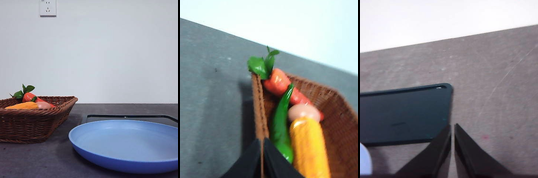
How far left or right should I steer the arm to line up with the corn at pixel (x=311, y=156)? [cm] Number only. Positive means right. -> +6.0
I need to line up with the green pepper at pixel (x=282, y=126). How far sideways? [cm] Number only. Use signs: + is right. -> +2.8
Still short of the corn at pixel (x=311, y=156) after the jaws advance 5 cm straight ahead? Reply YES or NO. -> YES
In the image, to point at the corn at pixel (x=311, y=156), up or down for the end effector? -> down
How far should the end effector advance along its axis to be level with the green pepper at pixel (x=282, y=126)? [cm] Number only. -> 16.9
